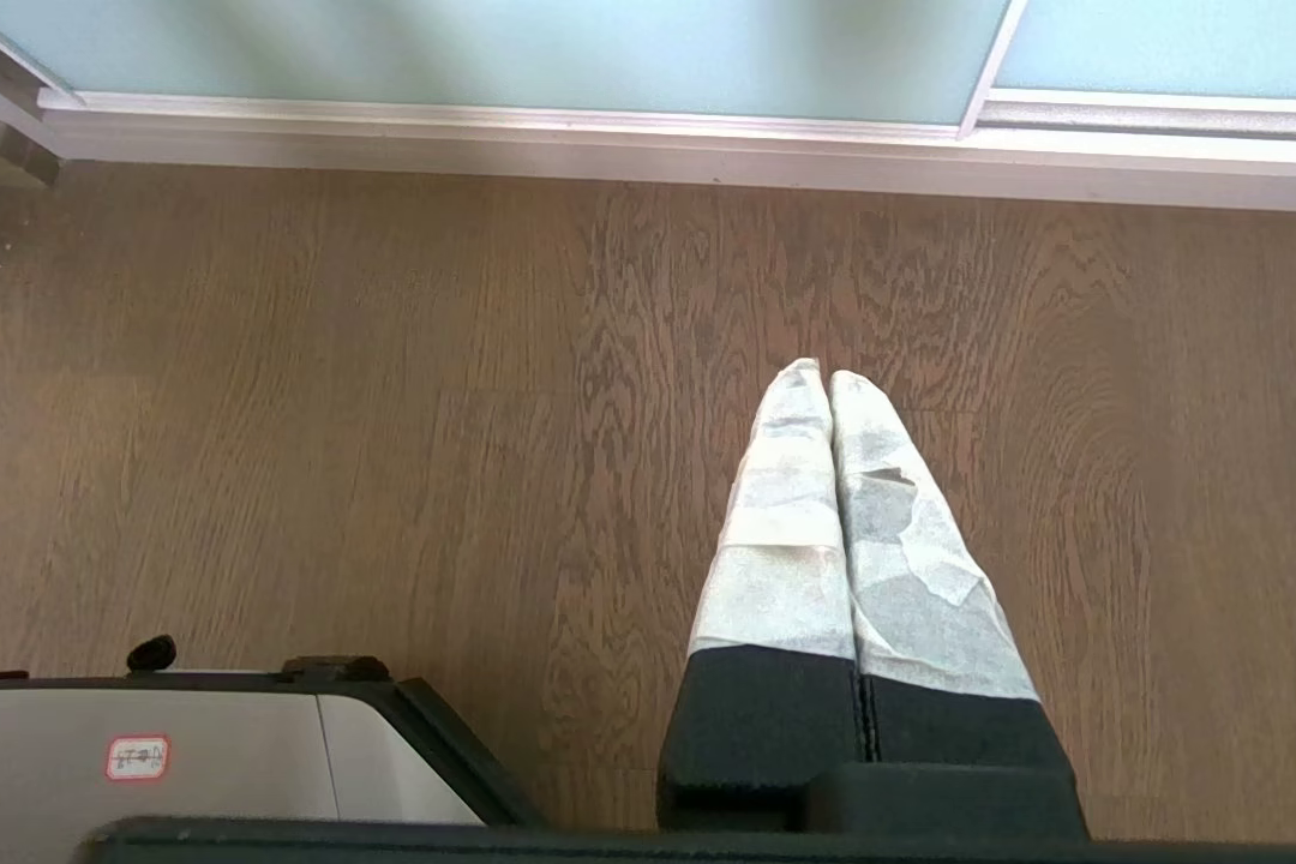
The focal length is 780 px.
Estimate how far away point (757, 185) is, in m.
0.768
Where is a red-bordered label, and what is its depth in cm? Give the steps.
Position in the image: (137, 757)
Opposite edges: (105, 759), (169, 757)
Apparent size = √((169 - 105)² + (759 - 757)²) = 64 px
True size ≈ 3.4 cm
Distance = focal length · true size / apparent size = 780 · 3.4 / 64 = 41.4 cm
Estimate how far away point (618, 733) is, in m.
0.658
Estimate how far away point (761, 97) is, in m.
0.665
